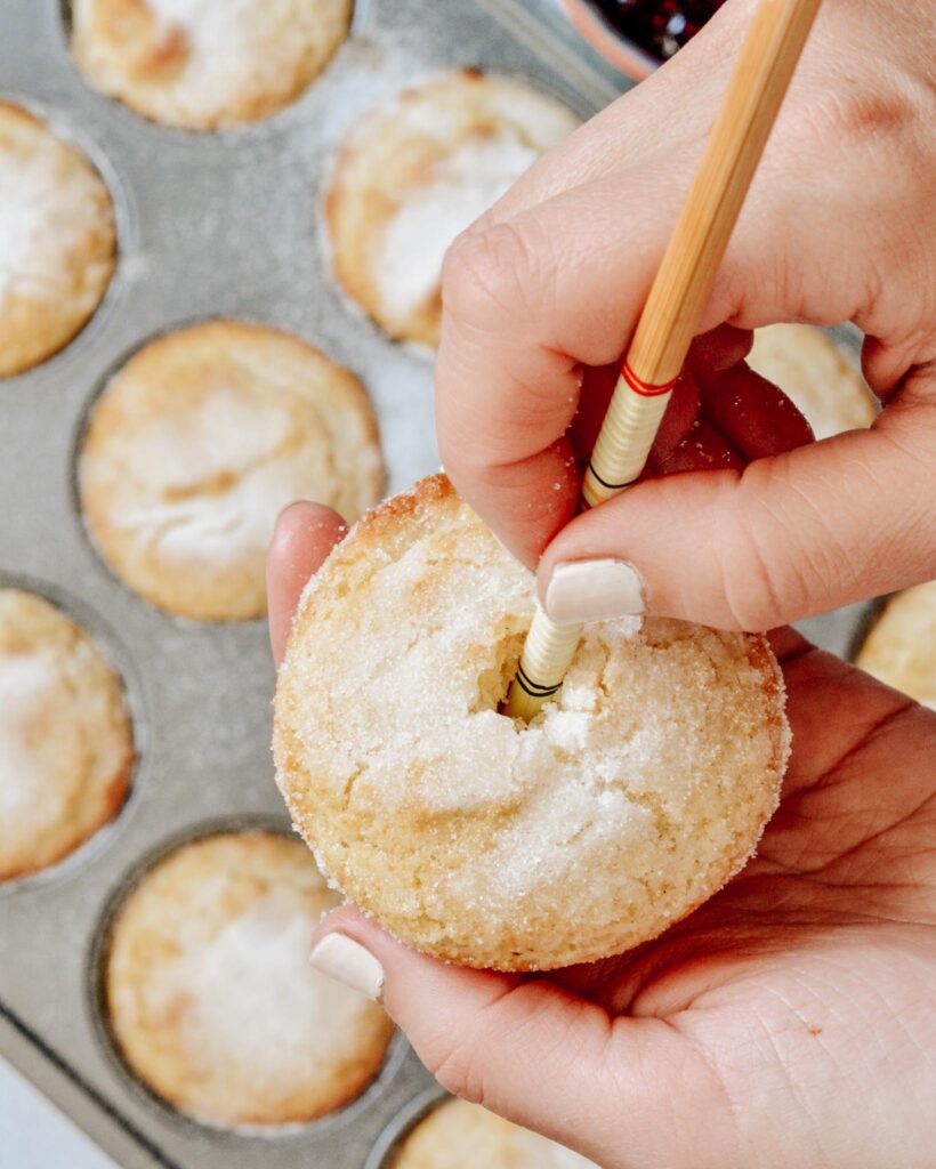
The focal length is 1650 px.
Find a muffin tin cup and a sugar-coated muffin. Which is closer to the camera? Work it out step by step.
Muffin tin cup: pixel (138, 1083), depth ≈ 33.8 cm
Sugar-coated muffin: pixel (499, 781), depth ≈ 22.9 cm
Depths: 22.9 < 33.8
Closer to the camera: sugar-coated muffin
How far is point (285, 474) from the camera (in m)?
0.342
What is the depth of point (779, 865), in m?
0.285
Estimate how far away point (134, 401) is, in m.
0.344
